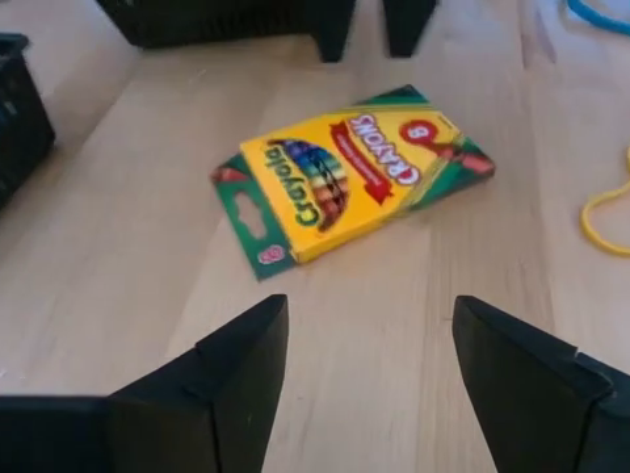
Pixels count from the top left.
camera-to-yellow-green crayon box at (347,164) distance (metres):
0.193
viewer distance to the spot at pixel (121,343) (metres):
0.166
range the spot at pixel (400,80) to the yellow-green crayon box at (347,164) (metres):
0.085
farther from lens, the spot at pixel (313,436) or the spot at pixel (274,256):
spot at pixel (274,256)
depth of the spot at pixel (68,277) (metres):
0.186
distant one of the spot at pixel (536,407), the spot at pixel (400,80):
spot at pixel (400,80)
the spot at pixel (432,199) camera range (metres):
0.182
